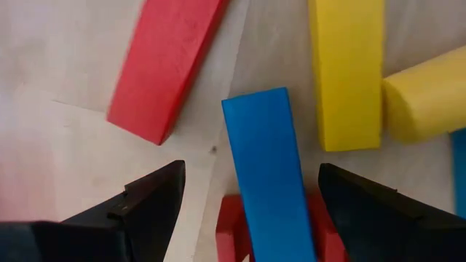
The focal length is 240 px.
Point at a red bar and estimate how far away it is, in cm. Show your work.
Location: (167, 65)
Edge pixels: (129, 45), (196, 73)
Span in the image = √((196 − 129)² + (73 − 45)²) = 73 px
Actual span ≈ 3.0 cm
Distance = focal length × actual span / span in the image = 240 × 3.0 / 73 = 9.9 cm
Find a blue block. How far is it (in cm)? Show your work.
Location: (267, 171)
Edge pixels: (238, 185), (301, 173)
Span in the image = √((301 − 238)² + (185 − 173)²) = 64 px
Actual span ≈ 2.9 cm
Distance = focal length × actual span / span in the image = 240 × 2.9 / 64 = 10.9 cm
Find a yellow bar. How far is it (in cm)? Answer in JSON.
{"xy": [346, 69], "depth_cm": 9.4}
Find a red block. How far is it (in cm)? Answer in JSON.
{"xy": [231, 231], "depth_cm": 10.8}
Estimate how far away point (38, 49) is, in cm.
11.8
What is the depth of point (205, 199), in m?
0.14
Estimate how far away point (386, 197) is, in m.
0.07
